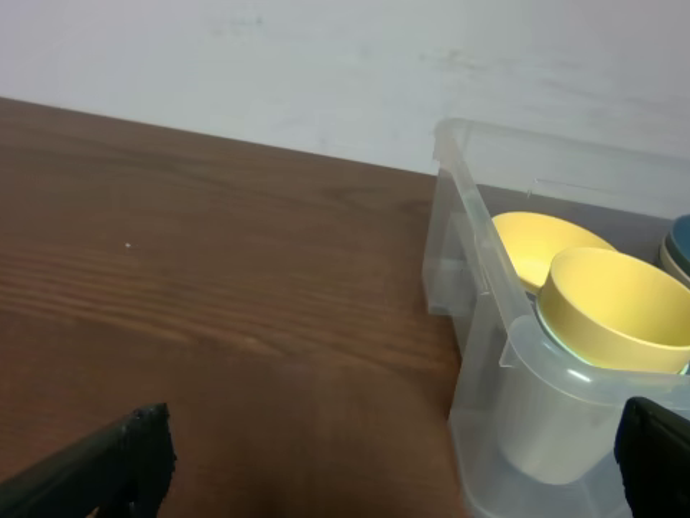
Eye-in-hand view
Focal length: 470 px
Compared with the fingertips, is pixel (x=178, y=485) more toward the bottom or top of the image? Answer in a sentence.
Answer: Pixel (x=178, y=485) is closer to the bottom edge than the fingertips.
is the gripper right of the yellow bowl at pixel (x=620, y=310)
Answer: Nope.
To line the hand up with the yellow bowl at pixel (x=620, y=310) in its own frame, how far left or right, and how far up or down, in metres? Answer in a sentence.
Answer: The in-plane displacement from the gripper axis to the yellow bowl at pixel (x=620, y=310) amounts to 0.121 m to the right and 0.057 m down.
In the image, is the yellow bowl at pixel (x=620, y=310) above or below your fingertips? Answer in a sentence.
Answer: In the image, the yellow bowl at pixel (x=620, y=310) is above the fingertips.
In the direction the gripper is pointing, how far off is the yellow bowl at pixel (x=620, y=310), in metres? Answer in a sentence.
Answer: Along where the gripper points, the separation between its tips and the yellow bowl at pixel (x=620, y=310) is 0.134 m.
